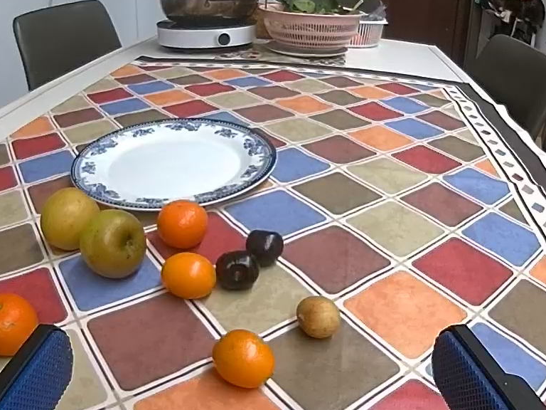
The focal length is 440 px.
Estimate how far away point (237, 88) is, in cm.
72.1
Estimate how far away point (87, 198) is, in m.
0.330
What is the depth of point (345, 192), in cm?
42.2
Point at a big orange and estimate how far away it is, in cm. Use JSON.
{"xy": [180, 225], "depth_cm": 32.5}
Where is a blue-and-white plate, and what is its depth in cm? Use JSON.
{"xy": [141, 167], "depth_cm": 45.7}
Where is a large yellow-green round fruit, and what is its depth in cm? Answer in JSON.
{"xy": [66, 212], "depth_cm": 31.5}
